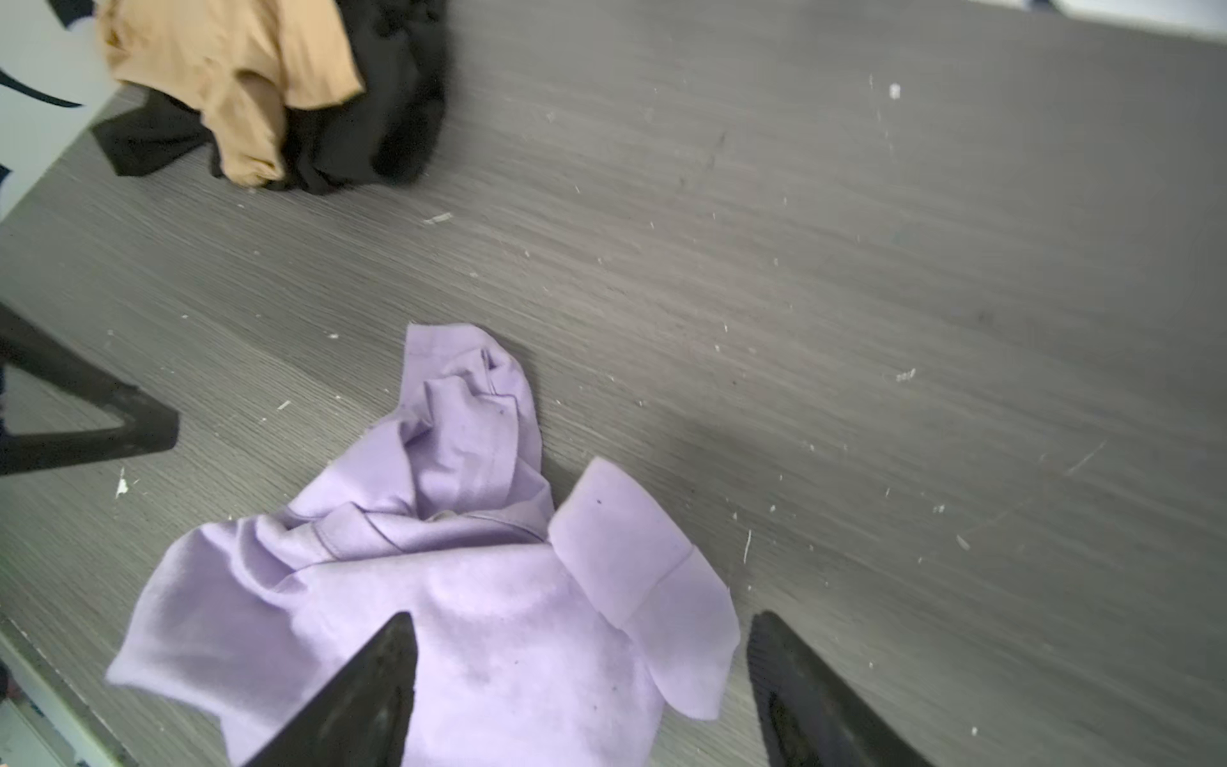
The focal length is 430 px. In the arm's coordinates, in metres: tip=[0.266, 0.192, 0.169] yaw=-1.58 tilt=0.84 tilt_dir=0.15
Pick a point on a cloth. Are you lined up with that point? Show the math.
Cloth: at (572, 611)
Spot straight below the gripper: (616, 601)
Gap right in the picture ~ -0.018 m
Gap up in the picture ~ -0.003 m
Picture right, in the arm's axes = (cos(yaw), sin(yaw)) = (cos(-1.58), sin(-1.58)) = (-0.009, -1.000)
Picture up, in the arm's axes = (-sin(yaw), cos(yaw)) = (1.000, -0.009)
Move = gap right * picture right + gap up * picture up = -0.018 * (-0.009, -1.000) + (-0.003) * (1.000, -0.009) = (-0.003, 0.018) m
Goal = tip + move = (0.266, 0.192) + (-0.003, 0.018) = (0.263, 0.210) m
Distance to move = sqrt((-0.003)**2 + 0.018**2) = 0.018 m
Lined up (within 0.02 m)? 0.018 < 0.02, so yes
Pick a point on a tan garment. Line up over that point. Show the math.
Tan garment: at (245, 59)
Spot straight below the gripper: (616, 601)
Gap right in the picture ~ -0.231 m
Gap up in the picture ~ 0.303 m
Picture right, in the arm's axes = (cos(yaw), sin(yaw)) = (cos(-1.58), sin(-1.58)) = (-0.009, -1.000)
Picture up, in the arm's axes = (-sin(yaw), cos(yaw)) = (1.000, -0.009)
Move = gap right * picture right + gap up * picture up = -0.231 * (-0.009, -1.000) + 0.303 * (1.000, -0.009) = (0.305, 0.228) m
Goal = tip + move = (0.266, 0.192) + (0.305, 0.228) = (0.571, 0.420) m
Distance to move = sqrt(0.305**2 + 0.228**2) = 0.381 m
Lined up before moving (within 0.02 m)? 0.381 >= 0.02, so no
